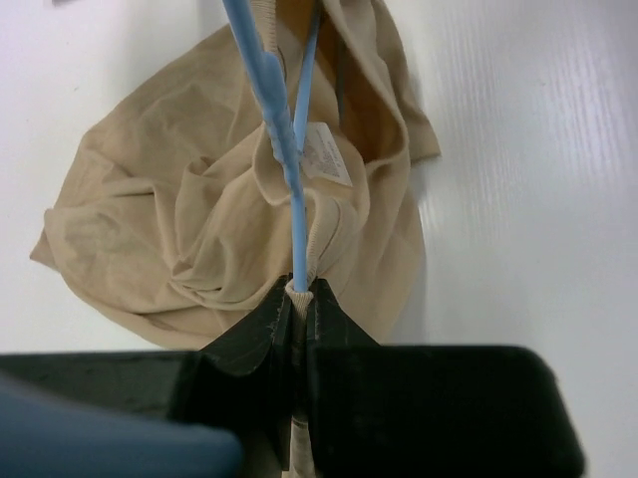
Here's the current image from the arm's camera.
in the picture how much farther away the point at (583,207) is than the point at (200,438)
Around 234 millimeters

in the picture how much farther away the point at (65,77) is than the shirt located at (170,229)
Around 91 millimeters

in the picture how much farther away the point at (129,18) is than the point at (567,131)
Around 113 millimeters

